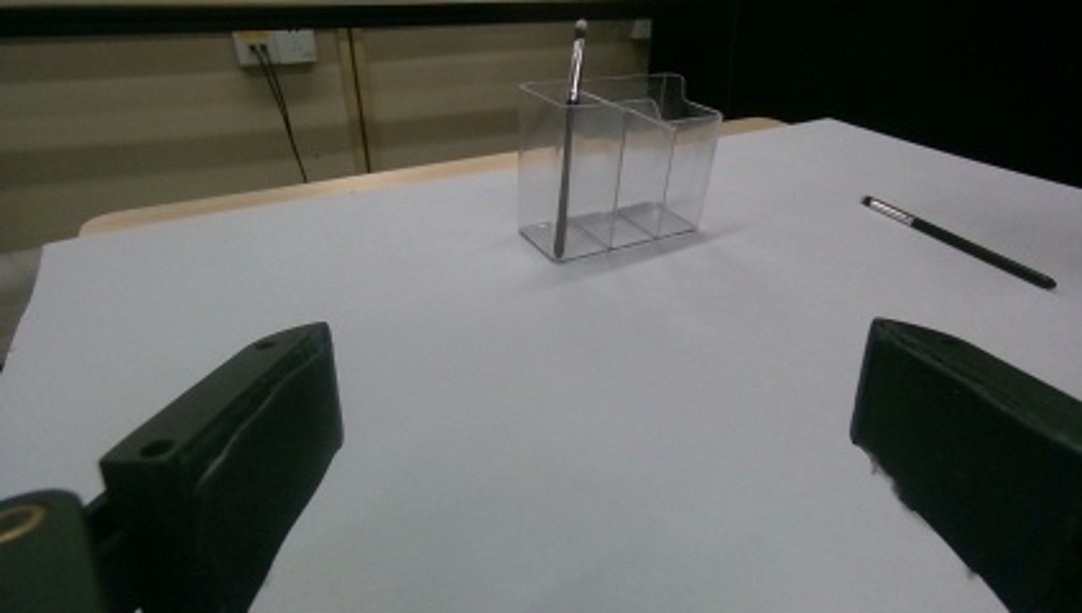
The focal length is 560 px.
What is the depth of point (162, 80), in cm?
117.8
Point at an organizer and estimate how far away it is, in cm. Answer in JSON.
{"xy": [613, 149], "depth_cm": 33.5}
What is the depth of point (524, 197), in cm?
37.7
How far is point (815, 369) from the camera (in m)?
0.282
